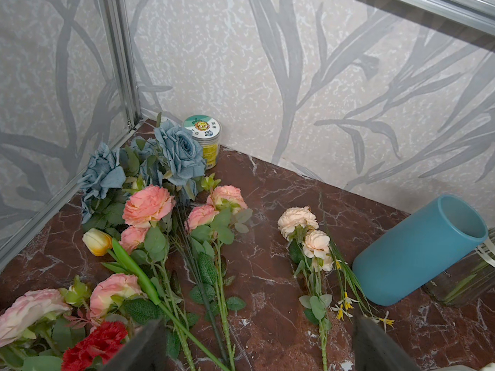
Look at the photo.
Q1. With pixel x growing to the right, is the x of the red bloom minus the x of the blue vase positive or negative?
A1. negative

Q2. Seen from the camera, does reaching the red bloom from its right put the hand between the blue vase and the red bloom?
A2. yes

